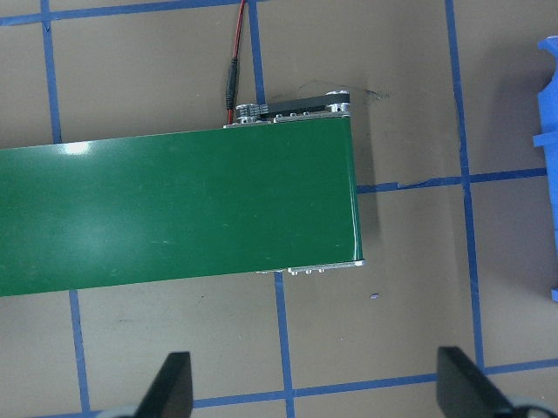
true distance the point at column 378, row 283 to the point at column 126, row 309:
30.3cm
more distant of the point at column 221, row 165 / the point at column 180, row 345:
the point at column 180, row 345
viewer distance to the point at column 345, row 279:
48.6cm
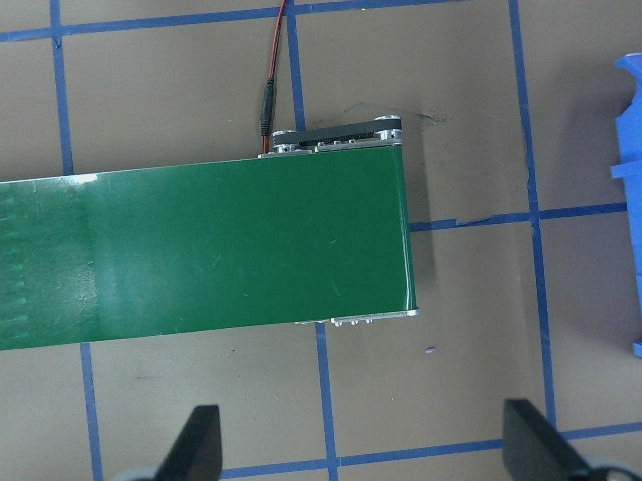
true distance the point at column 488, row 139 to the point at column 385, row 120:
13.8cm
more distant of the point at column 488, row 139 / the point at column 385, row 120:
the point at column 488, row 139
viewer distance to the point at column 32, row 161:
47.3cm
